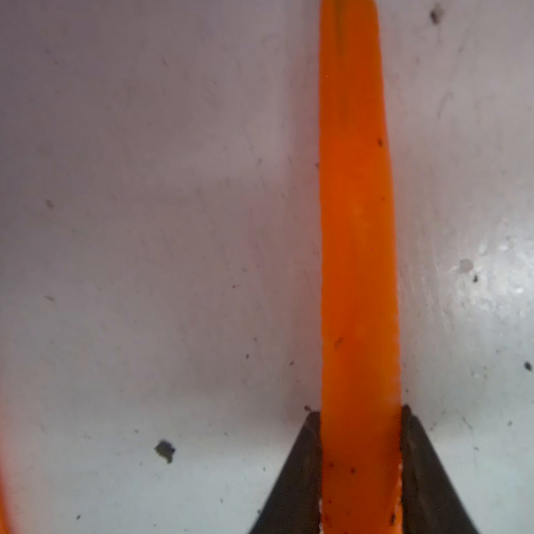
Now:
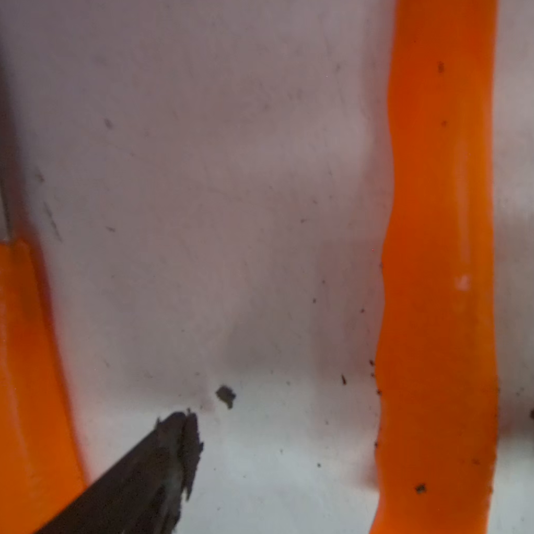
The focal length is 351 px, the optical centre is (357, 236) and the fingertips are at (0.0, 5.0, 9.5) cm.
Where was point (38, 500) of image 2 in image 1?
out of view
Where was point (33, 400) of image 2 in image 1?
out of view
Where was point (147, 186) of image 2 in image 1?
[87, 259]
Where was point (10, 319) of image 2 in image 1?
out of view
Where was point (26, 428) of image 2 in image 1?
out of view
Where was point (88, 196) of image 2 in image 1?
[27, 268]
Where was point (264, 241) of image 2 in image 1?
[199, 305]
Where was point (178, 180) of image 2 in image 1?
[117, 252]
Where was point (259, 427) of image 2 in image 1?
[199, 478]
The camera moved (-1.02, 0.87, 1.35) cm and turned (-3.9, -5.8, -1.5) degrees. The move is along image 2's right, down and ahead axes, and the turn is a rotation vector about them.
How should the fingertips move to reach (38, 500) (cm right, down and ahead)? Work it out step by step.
In image 1: out of view, so can't triangulate
Estimated depth ≈ 11.3 cm
Right of the camera ≈ -10.3 cm
Down from the camera ≈ 8.0 cm
From the fingertips = (right, down, depth) - fingertips = (-10.3, 8.0, 11.3) - (0.0, 5.0, 9.5) = (-10.3, 3.0, 1.8) cm
Between the fingers? no
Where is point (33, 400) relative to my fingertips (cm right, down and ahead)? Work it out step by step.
In image 1: out of view, so can't triangulate
Estimated depth ≈ 10.3 cm
Right of the camera ≈ -9.6 cm
Down from the camera ≈ 4.5 cm
From the fingertips = (right, down, depth) - fingertips = (-9.6, 4.5, 10.3) - (0.0, 5.0, 9.5) = (-9.6, -0.5, 0.8) cm
Between the fingers? no
